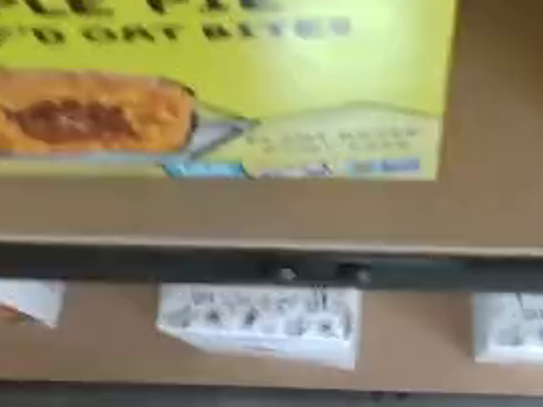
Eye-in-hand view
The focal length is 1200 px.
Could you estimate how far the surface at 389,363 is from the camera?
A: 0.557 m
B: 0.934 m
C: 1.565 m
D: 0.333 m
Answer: B
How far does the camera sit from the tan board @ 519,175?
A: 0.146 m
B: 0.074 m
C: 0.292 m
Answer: C
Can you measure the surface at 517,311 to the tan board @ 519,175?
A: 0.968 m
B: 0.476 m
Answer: B
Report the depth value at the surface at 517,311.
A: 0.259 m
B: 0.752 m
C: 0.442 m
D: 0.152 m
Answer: B
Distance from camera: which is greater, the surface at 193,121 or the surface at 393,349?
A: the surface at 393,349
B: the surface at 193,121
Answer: A
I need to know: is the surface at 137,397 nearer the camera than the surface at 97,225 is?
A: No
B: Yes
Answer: A
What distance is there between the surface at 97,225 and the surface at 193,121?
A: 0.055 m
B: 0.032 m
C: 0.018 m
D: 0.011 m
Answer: A
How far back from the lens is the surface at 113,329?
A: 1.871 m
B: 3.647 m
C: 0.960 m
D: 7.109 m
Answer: C
